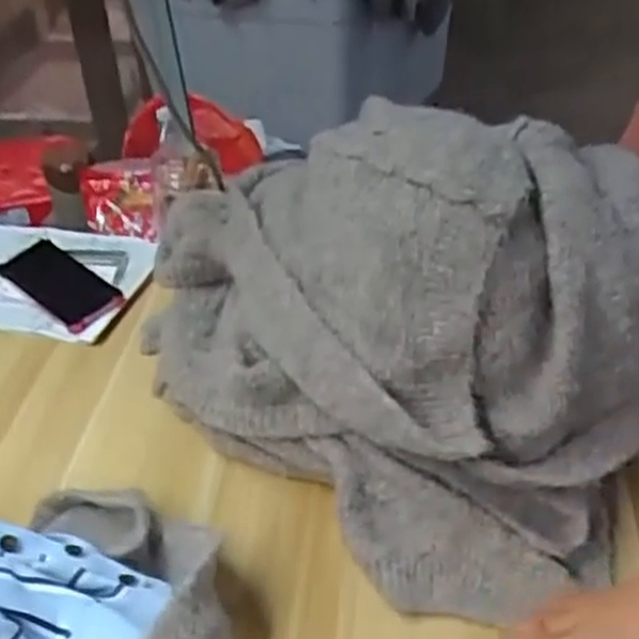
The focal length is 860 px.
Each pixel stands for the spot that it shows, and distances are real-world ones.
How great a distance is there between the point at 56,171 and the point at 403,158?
85.5 centimetres

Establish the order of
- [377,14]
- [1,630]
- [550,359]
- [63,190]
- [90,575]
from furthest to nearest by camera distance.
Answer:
[377,14] → [63,190] → [550,359] → [90,575] → [1,630]

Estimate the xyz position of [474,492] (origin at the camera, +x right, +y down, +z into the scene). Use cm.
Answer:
(12.5, 13.8, 68.3)

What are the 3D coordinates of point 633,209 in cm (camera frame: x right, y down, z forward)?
(26.0, -9.0, 72.4)

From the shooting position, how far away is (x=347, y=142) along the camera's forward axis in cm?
76.3

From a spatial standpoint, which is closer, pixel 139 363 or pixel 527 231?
pixel 527 231

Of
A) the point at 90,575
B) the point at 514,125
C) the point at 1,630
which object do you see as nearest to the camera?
the point at 1,630

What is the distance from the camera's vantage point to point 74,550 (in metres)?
0.630

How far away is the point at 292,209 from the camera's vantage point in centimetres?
76.6

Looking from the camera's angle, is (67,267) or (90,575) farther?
(67,267)

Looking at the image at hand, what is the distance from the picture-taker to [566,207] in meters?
0.702

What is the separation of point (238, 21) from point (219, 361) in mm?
1447

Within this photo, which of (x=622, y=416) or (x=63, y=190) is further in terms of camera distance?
(x=63, y=190)

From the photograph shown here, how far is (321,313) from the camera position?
0.713m

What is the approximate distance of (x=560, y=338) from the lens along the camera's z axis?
0.672m

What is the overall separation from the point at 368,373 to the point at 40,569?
11.31 inches

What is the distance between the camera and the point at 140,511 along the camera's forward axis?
68.2cm

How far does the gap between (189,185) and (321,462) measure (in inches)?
14.65

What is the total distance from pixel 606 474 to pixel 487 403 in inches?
4.42

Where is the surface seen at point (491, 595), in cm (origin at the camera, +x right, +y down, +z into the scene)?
(13.5, 21.8, 66.9)

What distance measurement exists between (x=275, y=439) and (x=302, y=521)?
0.330ft

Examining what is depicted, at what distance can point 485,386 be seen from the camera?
26.53 inches

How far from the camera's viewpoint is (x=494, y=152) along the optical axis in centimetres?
70.9
